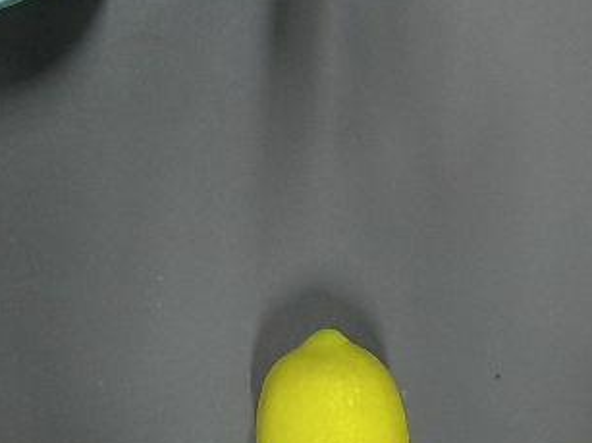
Which is at less depth: the surface at (x=560, y=318) or the surface at (x=386, y=407)? The surface at (x=386, y=407)
How far is the surface at (x=375, y=264) from me, looking through this camera? Round it. About 17 inches
What's the z-distance of the surface at (x=20, y=89) from the camera? Round it. About 16 inches
